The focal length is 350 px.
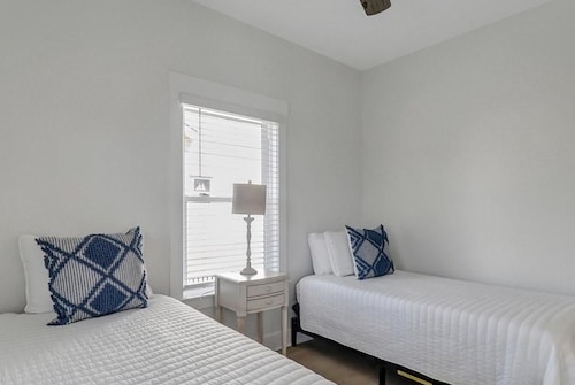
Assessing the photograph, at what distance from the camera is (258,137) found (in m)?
3.00

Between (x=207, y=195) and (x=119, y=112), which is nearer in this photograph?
(x=119, y=112)

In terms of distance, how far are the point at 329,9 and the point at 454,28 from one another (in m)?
1.09

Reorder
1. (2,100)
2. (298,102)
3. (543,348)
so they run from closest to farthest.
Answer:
(543,348) < (2,100) < (298,102)

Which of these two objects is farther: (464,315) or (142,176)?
(142,176)

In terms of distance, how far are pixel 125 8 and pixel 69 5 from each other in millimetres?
316

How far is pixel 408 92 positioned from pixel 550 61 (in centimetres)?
114

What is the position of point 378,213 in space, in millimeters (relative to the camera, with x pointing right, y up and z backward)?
(941, -217, -3593)

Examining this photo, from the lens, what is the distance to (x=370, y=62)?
3618 mm

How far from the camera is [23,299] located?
1911 mm

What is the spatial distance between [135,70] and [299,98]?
1.41 m

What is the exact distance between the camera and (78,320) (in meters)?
1.66

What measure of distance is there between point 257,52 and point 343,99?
108 cm

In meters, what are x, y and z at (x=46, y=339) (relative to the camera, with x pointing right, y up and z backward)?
(-0.97, -0.60, -1.44)

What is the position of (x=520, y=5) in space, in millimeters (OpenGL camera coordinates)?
(1699, 1360, -2596)

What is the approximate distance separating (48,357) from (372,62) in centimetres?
347

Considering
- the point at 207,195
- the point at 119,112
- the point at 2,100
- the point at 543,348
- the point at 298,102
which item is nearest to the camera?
the point at 543,348

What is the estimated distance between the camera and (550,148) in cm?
250

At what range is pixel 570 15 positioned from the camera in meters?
2.45

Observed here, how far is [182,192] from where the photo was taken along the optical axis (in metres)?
2.49

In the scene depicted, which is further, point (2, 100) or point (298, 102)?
point (298, 102)

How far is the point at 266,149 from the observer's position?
3.03 metres

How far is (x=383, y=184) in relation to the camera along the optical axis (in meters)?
3.57
